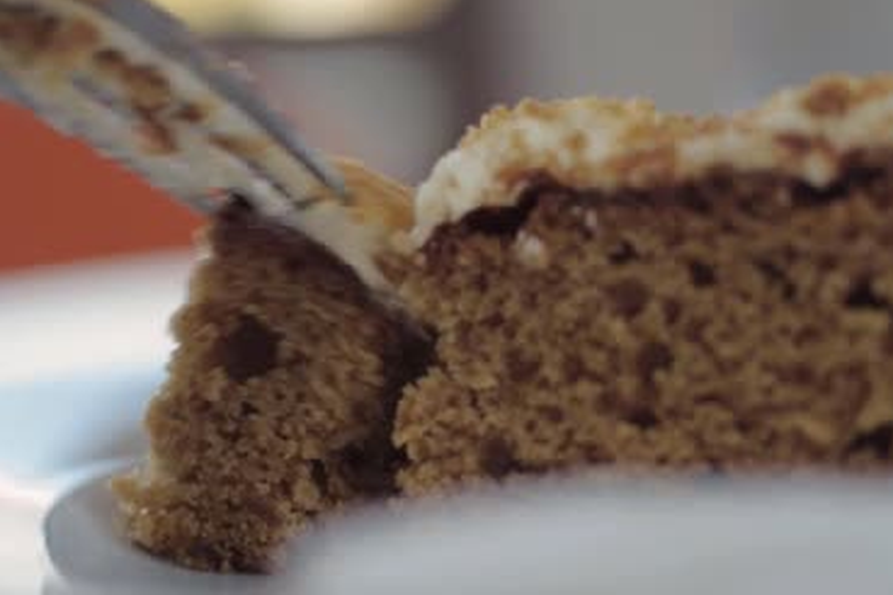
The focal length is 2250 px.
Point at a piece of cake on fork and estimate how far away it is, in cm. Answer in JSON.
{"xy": [275, 387], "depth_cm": 22.1}
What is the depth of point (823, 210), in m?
0.190
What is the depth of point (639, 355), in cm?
20.0
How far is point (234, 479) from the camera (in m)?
0.223
